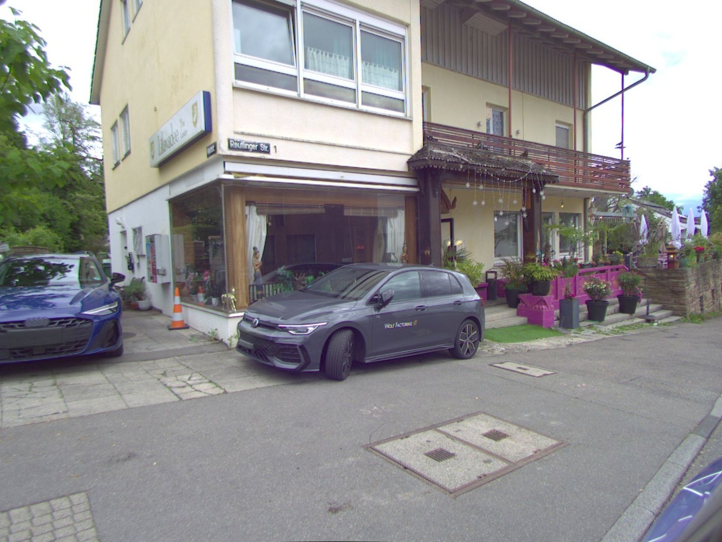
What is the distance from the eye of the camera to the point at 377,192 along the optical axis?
8.95 meters

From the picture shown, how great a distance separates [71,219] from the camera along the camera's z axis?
44490 millimetres

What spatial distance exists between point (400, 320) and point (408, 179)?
4.07 metres

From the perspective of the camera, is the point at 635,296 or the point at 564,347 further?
the point at 635,296

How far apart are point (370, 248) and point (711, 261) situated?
50.9ft

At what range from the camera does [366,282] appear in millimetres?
7602

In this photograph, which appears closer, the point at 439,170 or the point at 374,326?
the point at 374,326

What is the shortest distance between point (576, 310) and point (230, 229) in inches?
349

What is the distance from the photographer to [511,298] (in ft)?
39.2

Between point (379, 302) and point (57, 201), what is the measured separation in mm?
47249

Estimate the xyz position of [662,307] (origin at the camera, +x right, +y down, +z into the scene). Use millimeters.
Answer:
(9762, 1144, 15099)

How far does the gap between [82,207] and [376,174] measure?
47997 mm

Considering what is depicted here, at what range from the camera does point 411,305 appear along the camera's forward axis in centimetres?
639

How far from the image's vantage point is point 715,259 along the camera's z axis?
18965mm

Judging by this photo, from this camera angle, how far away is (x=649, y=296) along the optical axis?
15641mm

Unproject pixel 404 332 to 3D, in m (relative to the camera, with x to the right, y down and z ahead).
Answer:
(0.60, 0.82, 6.24)

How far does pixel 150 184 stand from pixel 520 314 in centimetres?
963

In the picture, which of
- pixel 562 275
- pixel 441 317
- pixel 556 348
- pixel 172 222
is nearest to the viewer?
pixel 441 317

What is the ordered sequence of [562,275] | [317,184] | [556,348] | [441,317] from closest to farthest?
[441,317] < [317,184] < [556,348] < [562,275]

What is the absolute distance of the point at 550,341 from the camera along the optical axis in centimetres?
949

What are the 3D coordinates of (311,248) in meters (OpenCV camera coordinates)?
(-1.34, -0.58, 11.97)

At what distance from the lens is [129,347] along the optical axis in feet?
22.3

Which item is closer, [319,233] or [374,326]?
[374,326]
